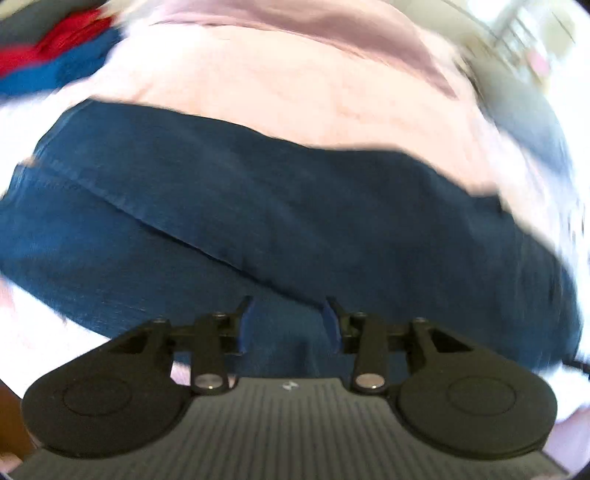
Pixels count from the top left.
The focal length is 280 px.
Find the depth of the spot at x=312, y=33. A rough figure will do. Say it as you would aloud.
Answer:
Forty-nine centimetres
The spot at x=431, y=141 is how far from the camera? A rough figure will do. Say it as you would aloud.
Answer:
Forty-four centimetres
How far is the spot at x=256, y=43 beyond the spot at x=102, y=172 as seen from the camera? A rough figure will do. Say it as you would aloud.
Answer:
Twenty-two centimetres
